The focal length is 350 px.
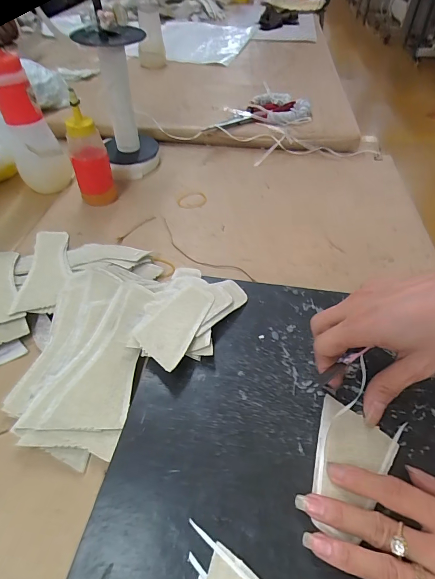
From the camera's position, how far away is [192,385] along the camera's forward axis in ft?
0.942

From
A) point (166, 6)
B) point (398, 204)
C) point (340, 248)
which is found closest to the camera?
point (340, 248)

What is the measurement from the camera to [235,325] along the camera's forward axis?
32.7 centimetres

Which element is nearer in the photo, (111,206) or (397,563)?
(397,563)

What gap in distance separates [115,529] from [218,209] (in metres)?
0.388

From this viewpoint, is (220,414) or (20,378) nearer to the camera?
(220,414)

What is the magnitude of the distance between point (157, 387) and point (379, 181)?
46.6 centimetres

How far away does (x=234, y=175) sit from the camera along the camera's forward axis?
563 millimetres

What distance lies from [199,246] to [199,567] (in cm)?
32.1

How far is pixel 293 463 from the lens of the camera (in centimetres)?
24.6

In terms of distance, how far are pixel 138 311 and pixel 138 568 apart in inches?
7.49

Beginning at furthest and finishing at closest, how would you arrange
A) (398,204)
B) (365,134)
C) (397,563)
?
1. (365,134)
2. (398,204)
3. (397,563)

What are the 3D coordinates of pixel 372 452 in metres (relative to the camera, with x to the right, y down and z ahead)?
(0.111, 0.117, 0.248)

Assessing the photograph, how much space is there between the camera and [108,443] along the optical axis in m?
0.265

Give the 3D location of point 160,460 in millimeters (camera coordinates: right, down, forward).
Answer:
(-41, 123, 249)

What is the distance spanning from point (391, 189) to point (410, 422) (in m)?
0.374

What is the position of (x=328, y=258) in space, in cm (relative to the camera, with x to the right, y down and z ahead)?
(13.6, -3.8, 42.7)

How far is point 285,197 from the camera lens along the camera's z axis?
50.7cm

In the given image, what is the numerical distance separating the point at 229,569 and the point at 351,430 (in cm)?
12.4

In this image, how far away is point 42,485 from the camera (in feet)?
0.838

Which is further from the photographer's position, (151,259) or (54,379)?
(151,259)

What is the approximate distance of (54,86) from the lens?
650 mm

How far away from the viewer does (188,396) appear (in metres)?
0.281
